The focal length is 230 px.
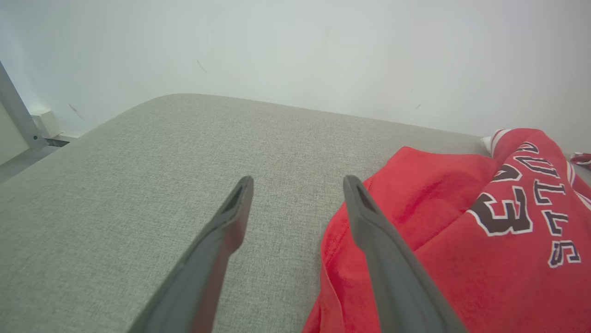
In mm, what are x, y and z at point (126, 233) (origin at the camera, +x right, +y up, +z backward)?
(-145, -49, -186)

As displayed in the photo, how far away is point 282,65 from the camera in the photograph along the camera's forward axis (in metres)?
0.568

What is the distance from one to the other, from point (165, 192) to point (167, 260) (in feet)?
0.254

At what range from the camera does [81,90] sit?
2.141ft

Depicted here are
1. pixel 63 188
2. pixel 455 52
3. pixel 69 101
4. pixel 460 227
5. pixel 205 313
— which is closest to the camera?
pixel 205 313

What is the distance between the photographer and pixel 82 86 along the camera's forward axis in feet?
2.115

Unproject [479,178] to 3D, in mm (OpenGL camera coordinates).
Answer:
(197, -2, -235)

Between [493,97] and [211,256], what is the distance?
2.487ft

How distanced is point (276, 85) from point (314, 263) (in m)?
0.525

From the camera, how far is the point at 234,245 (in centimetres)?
8.6

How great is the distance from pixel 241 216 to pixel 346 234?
131 millimetres

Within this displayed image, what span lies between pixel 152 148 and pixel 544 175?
45.4 cm

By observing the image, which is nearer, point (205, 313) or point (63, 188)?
point (205, 313)

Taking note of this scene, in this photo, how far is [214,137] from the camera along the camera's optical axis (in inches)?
12.09

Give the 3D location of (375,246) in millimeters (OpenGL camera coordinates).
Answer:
(26, -23, -75)

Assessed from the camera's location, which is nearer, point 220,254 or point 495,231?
point 220,254

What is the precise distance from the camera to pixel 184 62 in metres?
0.587

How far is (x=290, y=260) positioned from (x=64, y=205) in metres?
0.221

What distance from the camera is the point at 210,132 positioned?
0.319m

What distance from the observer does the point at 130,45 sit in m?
0.573

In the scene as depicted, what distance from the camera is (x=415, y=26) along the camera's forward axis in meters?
0.495

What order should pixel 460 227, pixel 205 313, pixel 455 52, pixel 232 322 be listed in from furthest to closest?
pixel 455 52
pixel 460 227
pixel 232 322
pixel 205 313
